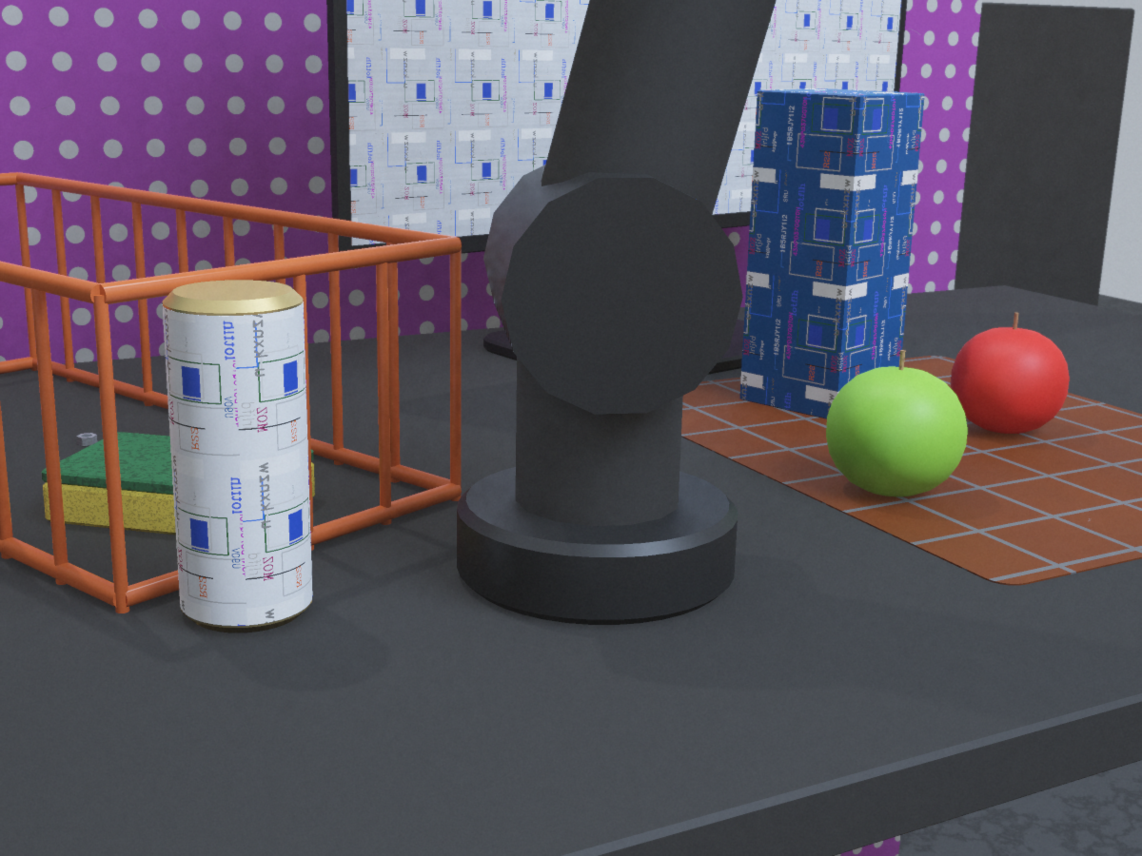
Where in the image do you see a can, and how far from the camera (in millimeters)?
[239, 453], 527 millimeters

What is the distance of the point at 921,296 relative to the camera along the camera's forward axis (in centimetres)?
132.1

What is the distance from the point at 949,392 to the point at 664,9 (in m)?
0.284

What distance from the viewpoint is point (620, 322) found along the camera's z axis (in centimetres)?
54.0

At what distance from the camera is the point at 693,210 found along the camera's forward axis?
0.531 metres

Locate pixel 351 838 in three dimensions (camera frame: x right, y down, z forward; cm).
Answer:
(-6.5, 12.2, 41.3)

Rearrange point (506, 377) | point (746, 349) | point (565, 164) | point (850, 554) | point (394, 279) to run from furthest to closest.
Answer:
1. point (506, 377)
2. point (746, 349)
3. point (394, 279)
4. point (850, 554)
5. point (565, 164)

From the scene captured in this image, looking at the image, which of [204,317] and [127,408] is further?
[127,408]

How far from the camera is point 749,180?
108.8cm

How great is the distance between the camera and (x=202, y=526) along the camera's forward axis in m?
0.537

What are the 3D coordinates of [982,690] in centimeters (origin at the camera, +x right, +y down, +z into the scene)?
(15.3, 9.8, 51.6)

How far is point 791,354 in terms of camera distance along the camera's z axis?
888 millimetres

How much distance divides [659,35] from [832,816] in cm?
29.1

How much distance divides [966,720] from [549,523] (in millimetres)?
184

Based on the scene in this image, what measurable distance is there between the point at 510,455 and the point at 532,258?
27.7 centimetres

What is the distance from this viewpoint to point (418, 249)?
655 mm

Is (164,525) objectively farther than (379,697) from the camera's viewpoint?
Yes

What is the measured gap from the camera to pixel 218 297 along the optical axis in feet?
1.710
